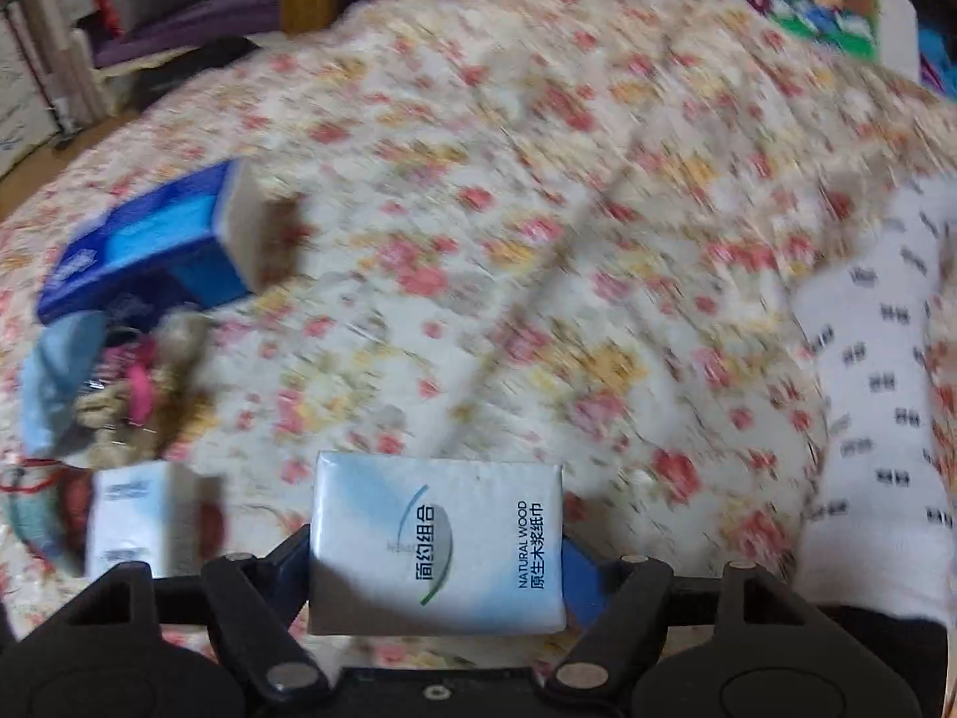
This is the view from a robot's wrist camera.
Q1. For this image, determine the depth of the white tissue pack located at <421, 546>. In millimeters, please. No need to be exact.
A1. about 113 millimetres

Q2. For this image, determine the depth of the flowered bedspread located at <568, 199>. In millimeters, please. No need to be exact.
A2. about 286 millimetres

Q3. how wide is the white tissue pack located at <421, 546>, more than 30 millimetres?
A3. yes

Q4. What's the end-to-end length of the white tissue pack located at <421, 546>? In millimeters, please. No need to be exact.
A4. about 60 millimetres

